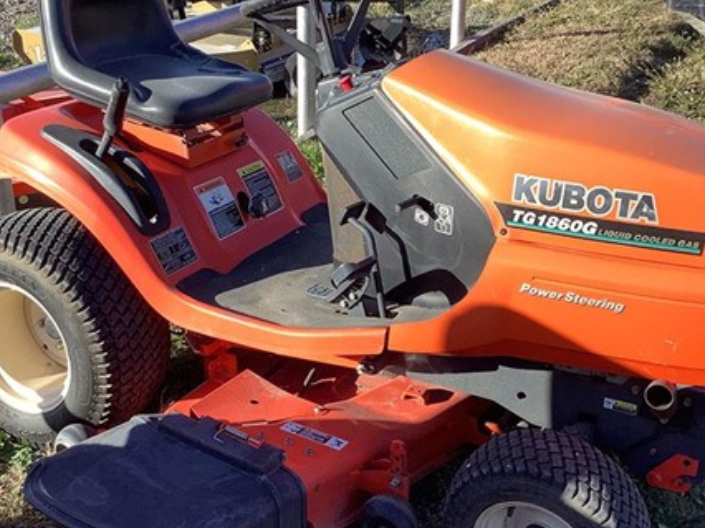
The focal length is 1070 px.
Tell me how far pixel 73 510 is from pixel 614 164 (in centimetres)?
149

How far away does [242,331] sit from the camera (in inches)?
112

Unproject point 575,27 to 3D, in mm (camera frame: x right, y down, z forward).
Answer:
(1586, -1685, 7652)

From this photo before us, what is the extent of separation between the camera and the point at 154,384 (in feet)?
10.3

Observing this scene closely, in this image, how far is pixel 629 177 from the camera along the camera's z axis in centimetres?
240

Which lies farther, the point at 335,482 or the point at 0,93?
the point at 0,93

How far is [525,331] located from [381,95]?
2.26 ft

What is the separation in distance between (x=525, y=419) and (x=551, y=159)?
0.68m

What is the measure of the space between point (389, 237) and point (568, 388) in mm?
584

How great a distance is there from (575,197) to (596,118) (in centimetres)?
28

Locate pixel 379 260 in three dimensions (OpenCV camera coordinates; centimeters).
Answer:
(7, -1, 275)

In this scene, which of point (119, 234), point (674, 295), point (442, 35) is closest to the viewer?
point (674, 295)

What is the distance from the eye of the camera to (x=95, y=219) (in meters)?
2.89

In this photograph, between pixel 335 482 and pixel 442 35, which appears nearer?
pixel 335 482

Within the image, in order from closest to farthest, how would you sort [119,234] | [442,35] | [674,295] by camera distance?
[674,295]
[119,234]
[442,35]

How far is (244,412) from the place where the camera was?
2.90 meters

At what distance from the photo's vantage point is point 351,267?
108 inches

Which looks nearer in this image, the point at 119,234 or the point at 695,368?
the point at 695,368

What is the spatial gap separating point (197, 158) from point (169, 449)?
96 centimetres

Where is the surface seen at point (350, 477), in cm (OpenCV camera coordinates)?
(-1, 54, 268)

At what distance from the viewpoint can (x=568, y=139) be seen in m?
2.47

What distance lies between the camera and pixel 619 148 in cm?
246

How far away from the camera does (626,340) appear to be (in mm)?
2444
